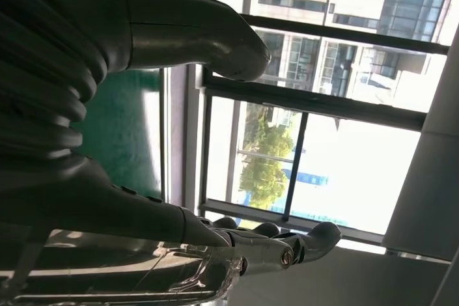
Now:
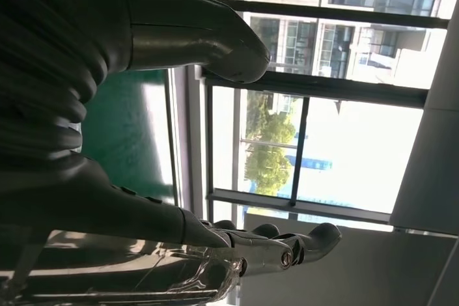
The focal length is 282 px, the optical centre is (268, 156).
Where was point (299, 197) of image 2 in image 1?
[292, 213]
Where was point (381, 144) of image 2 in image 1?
[377, 164]
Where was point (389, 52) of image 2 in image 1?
[390, 73]
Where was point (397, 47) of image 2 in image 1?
[398, 69]
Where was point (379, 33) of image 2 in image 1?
[381, 54]
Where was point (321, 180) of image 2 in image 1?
[316, 196]
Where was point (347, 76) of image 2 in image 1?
[347, 94]
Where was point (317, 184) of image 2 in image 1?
[312, 200]
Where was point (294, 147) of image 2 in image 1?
[290, 161]
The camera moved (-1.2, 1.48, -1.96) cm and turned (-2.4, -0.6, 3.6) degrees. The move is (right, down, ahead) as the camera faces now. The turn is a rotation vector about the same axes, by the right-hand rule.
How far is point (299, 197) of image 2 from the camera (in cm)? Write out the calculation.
Same point in image 1: (292, 213)
Lens distortion: small
Corrected for the turn = (292, 213) rotated by (2.4, 0.6, -3.6) degrees = (298, 199)
Disparity in y = 199 − 197 = 2 px, too small to triangulate
Depth by eye ≈ 330.2 cm
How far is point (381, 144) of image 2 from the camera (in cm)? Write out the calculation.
Same point in image 1: (377, 164)
Lens distortion: small
Corrected for the turn = (377, 164) rotated by (2.4, 0.6, -3.6) degrees = (380, 145)
Disparity in x = 380 − 381 = -1 px, too small to triangulate
Depth by eye ≈ 292.0 cm
